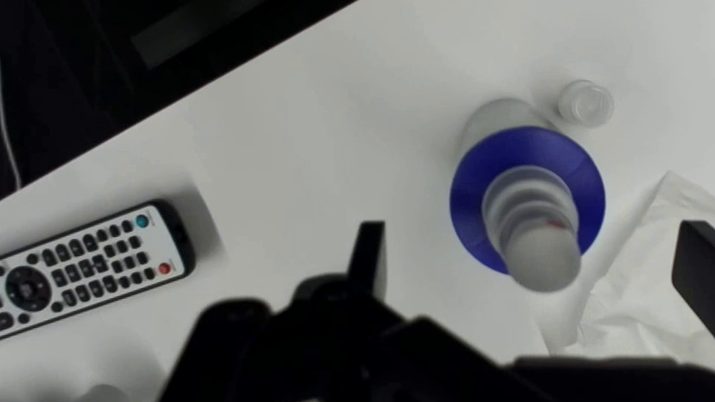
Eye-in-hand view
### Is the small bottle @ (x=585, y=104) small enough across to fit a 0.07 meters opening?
Yes.

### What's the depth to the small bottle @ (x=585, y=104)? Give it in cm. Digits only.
28.3

